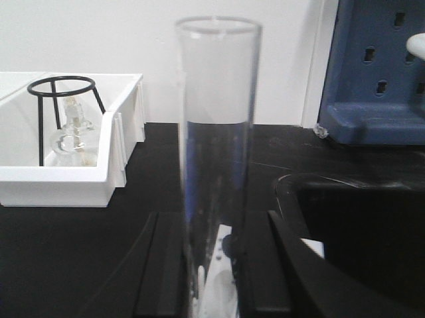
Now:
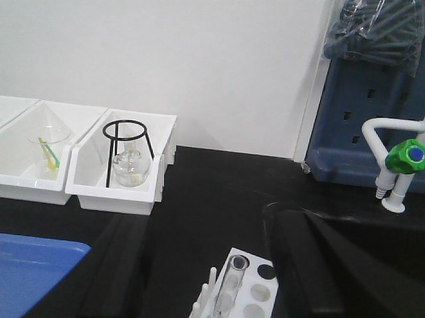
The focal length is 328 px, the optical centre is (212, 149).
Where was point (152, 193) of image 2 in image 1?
[103, 167]
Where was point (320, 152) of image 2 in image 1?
[338, 109]
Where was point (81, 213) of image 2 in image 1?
[0, 213]
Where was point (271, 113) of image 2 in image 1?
[269, 64]
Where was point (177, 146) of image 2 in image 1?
[148, 122]
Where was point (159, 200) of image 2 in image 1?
[121, 185]
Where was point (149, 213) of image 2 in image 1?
[105, 204]
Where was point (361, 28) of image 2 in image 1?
out of view
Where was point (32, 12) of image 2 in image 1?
out of view
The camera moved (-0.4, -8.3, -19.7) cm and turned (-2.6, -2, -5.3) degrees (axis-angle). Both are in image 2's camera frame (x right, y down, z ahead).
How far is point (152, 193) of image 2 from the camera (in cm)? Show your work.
Match in image 1: (103, 167)
Lens distortion: small
Without the rotation = (103, 167) rotated by (2.6, 2, 5.3) degrees = (115, 143)
Parallax in y = 143 - 193 = -50 px
Pixels from centre = 143 - 149 = -6 px
Depth = (focal length * move down - pixels from centre * move ahead) / parallax = (328 * (-8.3) - (-6) * (-19.7)) / (-50) = (-2722.4 - 118.2) / (-50) = -2840.6 / (-50) = 56.8 cm
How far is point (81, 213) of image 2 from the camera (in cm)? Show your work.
Match in image 1: (0, 213)
Lens distortion: small
Without the rotation = (0, 213) rotated by (2.6, 2, 5.3) degrees = (13, 178)
Parallax in x = 13 - 81 = -68 px
Pixels from centre = 13 - 212 = -199 px
Depth = (focal length * move right - pixels from centre * move ahead) / parallax = (328 * (-0.4) - (-199) * (-19.7)) / (-68) = (-131.2 - 3920.3) / (-68) = -4051.5 / (-68) = 59.6 cm
